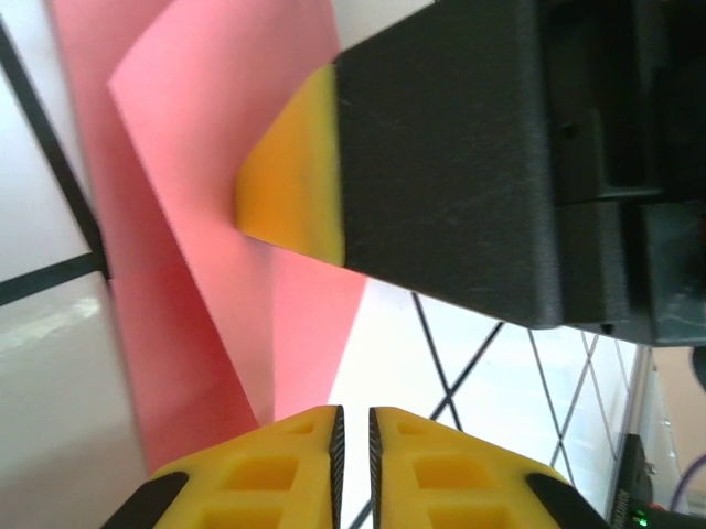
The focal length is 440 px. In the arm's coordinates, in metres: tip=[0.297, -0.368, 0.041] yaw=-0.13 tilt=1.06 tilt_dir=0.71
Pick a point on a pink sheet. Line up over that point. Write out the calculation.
Pink sheet: pixel (212, 302)
Spot straight below the gripper: (265, 417)
Error right in the image ≈ -0.019 m
Error up in the image ≈ 0.028 m
Image right, in the arm's axes = (cos(yaw), sin(yaw)) = (cos(-0.13), sin(-0.13)) = (0.992, -0.130)
Image up, in the arm's axes = (-sin(yaw), cos(yaw)) = (0.130, 0.992)
Move = error right × image right + error up × image up = -0.019 × (0.992, -0.130) + 0.028 × (0.130, 0.992) = (-0.015, 0.030) m
New position = tip + move = (0.297, -0.368) + (-0.015, 0.030) = (0.282, -0.338) m
Distance to move = √((-0.015)² + 0.030²) = 0.034 m
Lined up already (within 0.02 m)? 0.034 ≥ 0.02, so no
